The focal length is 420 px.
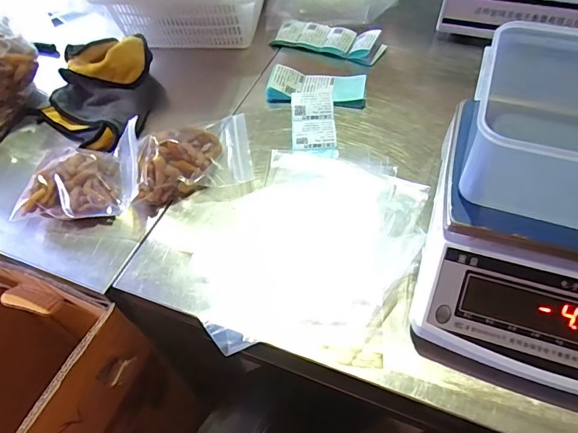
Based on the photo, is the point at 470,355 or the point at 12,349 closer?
the point at 470,355

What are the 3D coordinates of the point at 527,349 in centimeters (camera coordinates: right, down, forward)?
(22.2, 12.3, 39.3)

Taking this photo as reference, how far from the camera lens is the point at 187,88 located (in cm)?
80.0

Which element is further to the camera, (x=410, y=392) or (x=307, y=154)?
(x=307, y=154)

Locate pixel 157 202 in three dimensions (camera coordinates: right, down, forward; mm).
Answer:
(-175, -19, 562)

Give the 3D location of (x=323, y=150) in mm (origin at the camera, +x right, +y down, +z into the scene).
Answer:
(49, -94, 601)

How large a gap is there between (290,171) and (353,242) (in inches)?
5.33

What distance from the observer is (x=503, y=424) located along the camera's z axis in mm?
389

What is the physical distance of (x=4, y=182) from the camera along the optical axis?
0.65 metres

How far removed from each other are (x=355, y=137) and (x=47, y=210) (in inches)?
16.77

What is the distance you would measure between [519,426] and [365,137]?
39.2cm

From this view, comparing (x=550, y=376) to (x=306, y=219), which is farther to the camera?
(x=306, y=219)

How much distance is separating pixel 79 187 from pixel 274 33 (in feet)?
1.58

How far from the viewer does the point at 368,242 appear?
1.689ft

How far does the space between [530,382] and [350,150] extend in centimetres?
34.6

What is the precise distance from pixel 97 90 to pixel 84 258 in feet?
0.95

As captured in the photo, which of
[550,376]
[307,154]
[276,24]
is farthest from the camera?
[276,24]

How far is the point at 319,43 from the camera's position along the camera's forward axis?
2.482 feet

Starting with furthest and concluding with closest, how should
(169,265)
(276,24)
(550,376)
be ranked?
(276,24) → (169,265) → (550,376)

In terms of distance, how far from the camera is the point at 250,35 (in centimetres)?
77.5

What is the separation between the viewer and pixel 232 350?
438 millimetres

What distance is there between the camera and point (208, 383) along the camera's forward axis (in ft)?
2.58

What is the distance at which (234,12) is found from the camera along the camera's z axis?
0.71m
